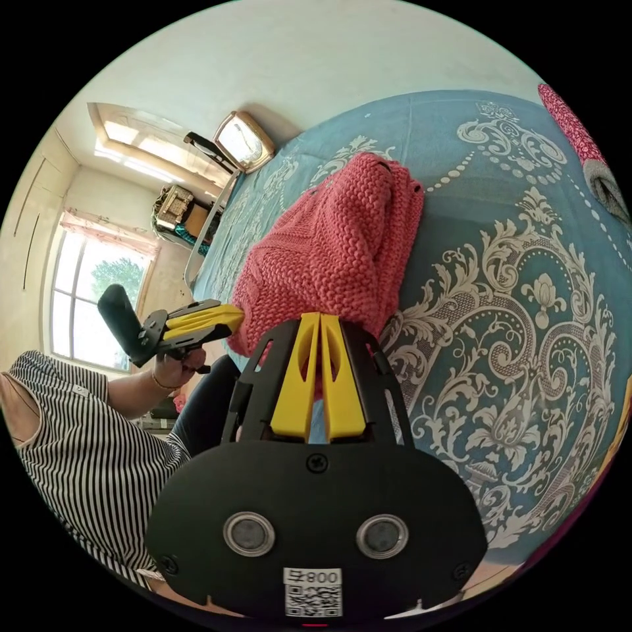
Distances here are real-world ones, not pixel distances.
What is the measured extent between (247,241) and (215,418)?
0.553 meters

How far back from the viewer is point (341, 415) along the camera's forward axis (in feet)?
0.211

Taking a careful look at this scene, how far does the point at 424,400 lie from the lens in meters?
0.161

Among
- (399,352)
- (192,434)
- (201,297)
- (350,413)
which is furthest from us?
(201,297)

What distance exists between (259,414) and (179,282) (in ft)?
10.773

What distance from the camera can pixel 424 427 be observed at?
5.94 inches

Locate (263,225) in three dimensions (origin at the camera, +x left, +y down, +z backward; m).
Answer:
(0.172, -0.296, -0.519)

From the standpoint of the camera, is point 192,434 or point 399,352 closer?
point 399,352

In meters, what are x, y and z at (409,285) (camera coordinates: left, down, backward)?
(-0.109, -0.042, -0.202)

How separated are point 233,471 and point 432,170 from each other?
1.250 feet

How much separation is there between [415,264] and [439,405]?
160 mm

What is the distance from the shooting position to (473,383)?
0.438ft

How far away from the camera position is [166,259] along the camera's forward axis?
2.149m

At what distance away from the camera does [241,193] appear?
84.1cm

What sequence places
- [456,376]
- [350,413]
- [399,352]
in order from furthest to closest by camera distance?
[399,352] > [456,376] > [350,413]

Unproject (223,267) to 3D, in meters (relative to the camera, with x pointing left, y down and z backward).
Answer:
(0.384, -0.213, -0.671)

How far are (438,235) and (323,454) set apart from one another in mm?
249

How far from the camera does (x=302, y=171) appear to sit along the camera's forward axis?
0.455 metres

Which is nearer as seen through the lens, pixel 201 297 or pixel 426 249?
pixel 426 249

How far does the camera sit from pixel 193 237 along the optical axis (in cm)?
188.3

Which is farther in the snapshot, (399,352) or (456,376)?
(399,352)

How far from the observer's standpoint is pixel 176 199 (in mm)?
1435
